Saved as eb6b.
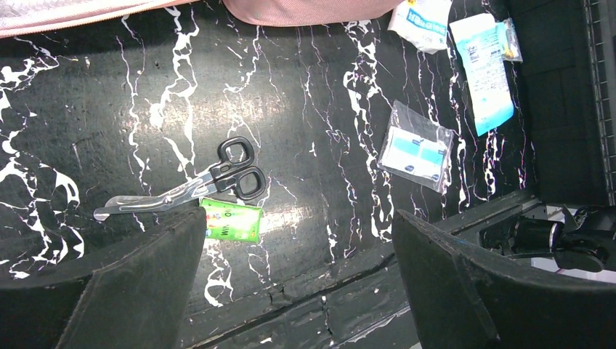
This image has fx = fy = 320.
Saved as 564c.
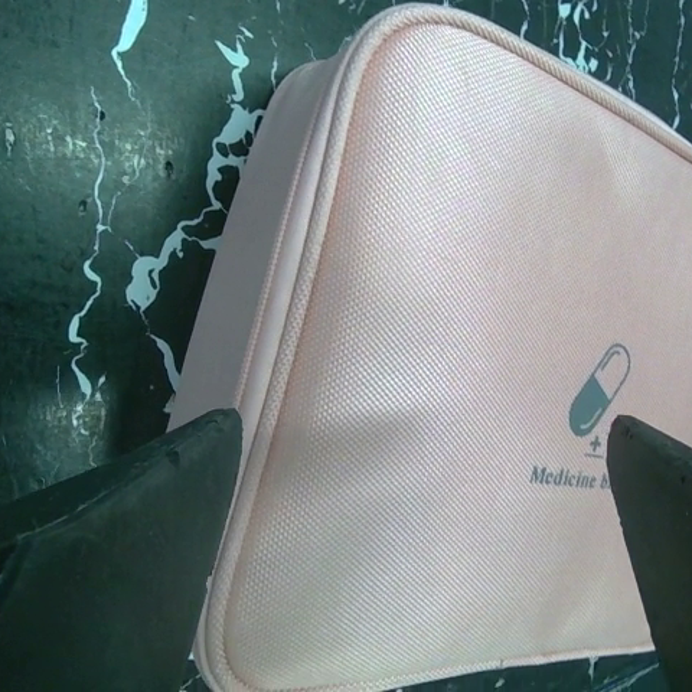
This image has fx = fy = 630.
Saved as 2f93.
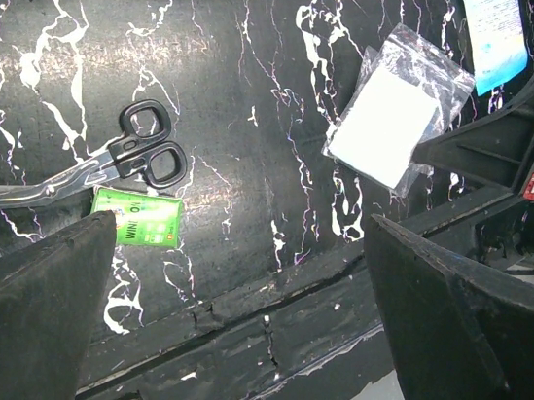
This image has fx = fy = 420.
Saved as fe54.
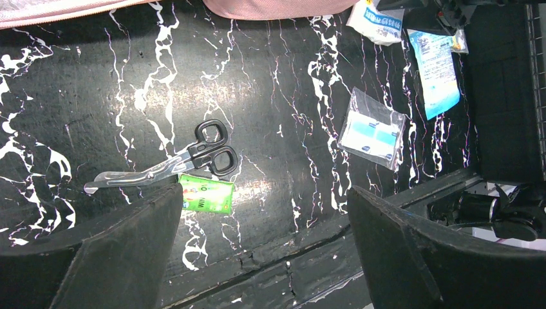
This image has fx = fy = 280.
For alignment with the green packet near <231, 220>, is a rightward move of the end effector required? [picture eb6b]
no

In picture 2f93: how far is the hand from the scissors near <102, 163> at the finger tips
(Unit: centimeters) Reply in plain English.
My estimate: 15.7 cm.

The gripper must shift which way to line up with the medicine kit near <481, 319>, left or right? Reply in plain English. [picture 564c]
Looks like right.

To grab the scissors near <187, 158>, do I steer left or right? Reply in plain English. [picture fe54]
Hmm, left.

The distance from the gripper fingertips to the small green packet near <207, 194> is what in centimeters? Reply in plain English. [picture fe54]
Looks like 14.6 cm.

